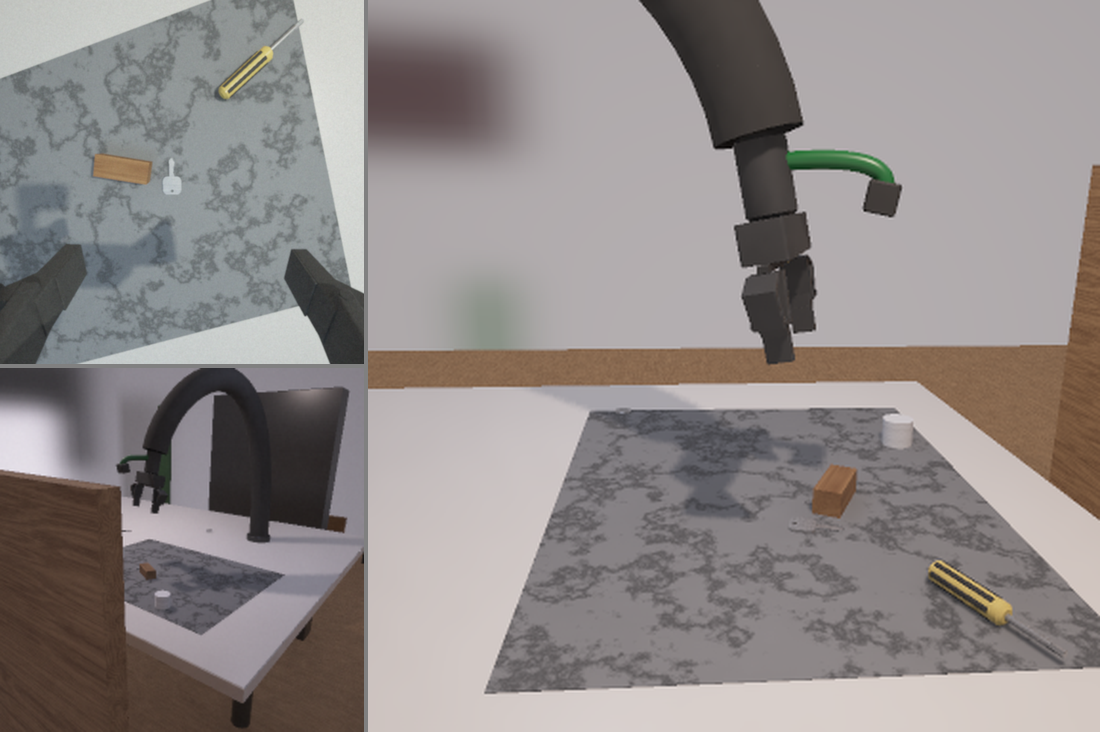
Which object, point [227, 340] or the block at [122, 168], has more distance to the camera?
point [227, 340]

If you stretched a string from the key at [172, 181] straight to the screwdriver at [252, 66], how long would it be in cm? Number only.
16

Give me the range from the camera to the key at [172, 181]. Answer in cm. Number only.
27

